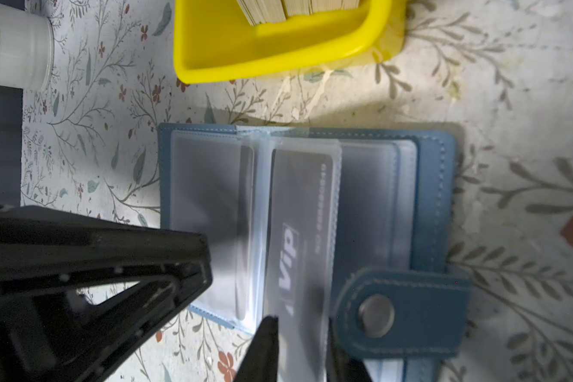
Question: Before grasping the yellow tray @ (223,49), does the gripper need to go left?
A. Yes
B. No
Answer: A. Yes

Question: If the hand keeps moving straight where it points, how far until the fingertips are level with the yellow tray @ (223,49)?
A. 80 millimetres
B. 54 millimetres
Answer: A. 80 millimetres

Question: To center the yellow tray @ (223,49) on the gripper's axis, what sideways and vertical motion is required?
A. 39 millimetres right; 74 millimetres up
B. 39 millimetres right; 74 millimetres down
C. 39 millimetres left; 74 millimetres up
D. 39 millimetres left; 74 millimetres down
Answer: C. 39 millimetres left; 74 millimetres up

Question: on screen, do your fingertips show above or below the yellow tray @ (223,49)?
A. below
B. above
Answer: A. below

